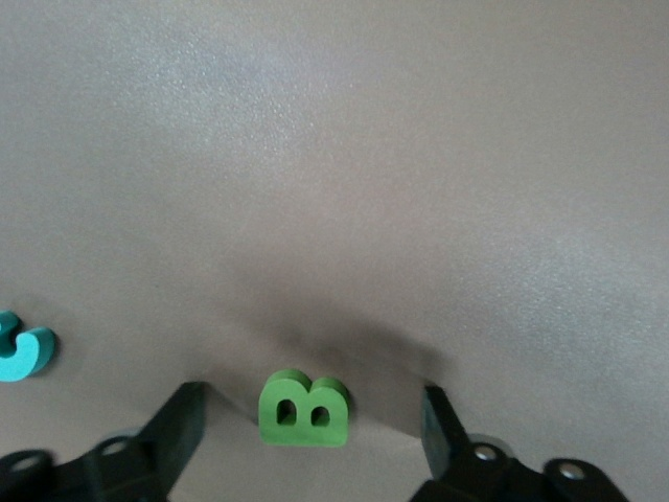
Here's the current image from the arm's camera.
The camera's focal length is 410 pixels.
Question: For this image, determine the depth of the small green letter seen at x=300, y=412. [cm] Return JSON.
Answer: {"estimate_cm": 13.9}

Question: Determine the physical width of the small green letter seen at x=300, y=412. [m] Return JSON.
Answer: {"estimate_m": 0.031}

